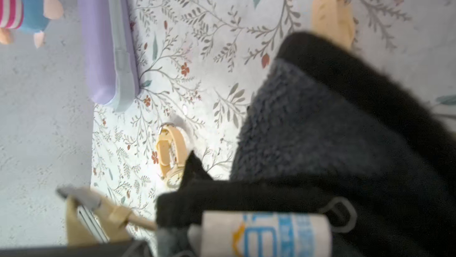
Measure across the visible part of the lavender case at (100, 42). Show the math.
Actual size ~ 6.8 cm
Opposite edges: (83, 45), (132, 39)
Apparent size = sqrt((132 - 83)**2 + (45 - 39)**2) = 49 px
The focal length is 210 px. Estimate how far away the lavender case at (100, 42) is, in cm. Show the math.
Depth = focal length * actual size / apparent size = 210 * 6.8 / 49 = 29.1 cm
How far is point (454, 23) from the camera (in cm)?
11.0
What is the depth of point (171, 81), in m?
0.264
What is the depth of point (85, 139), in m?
0.512
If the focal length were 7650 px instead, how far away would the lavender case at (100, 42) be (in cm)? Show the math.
Depth = focal length * actual size / apparent size = 7650 * 6.8 / 49 = 1061.6 cm
